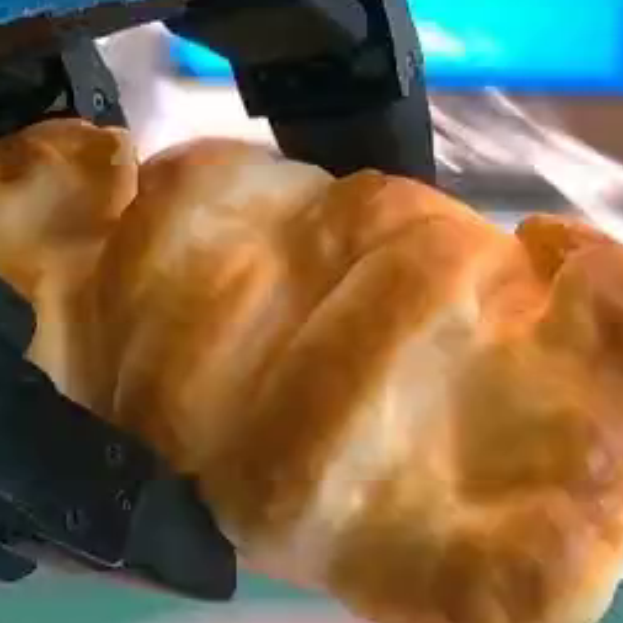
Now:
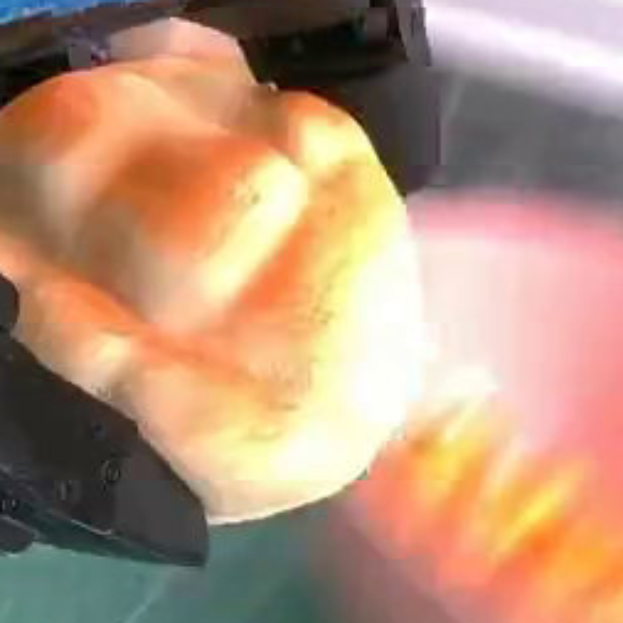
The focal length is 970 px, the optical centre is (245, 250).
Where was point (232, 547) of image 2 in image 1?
out of view
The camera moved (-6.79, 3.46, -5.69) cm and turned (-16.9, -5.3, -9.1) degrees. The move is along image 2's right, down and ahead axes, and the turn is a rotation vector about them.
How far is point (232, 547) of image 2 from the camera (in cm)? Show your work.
Match in image 1: out of view, so can't triangulate
Depth by eye ~ 31.6 cm
